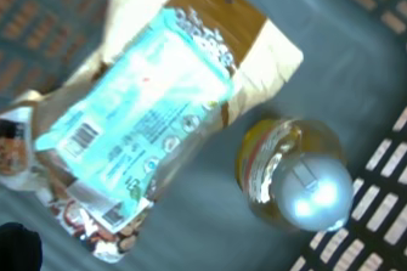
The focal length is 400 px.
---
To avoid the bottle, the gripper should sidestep left.
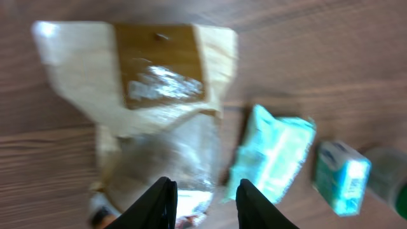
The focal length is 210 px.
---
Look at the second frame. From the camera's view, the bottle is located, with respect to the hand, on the right.
